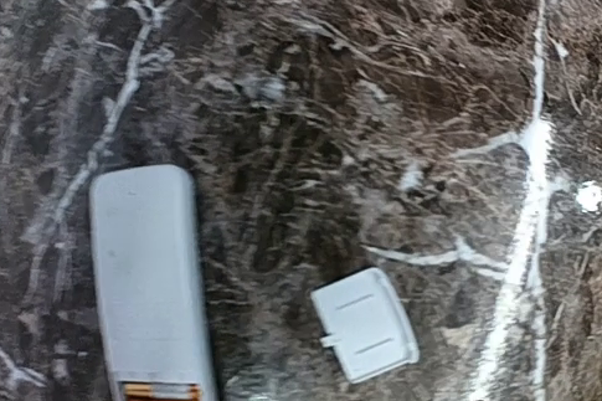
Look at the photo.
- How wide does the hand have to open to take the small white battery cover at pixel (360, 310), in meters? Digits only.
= 0.041
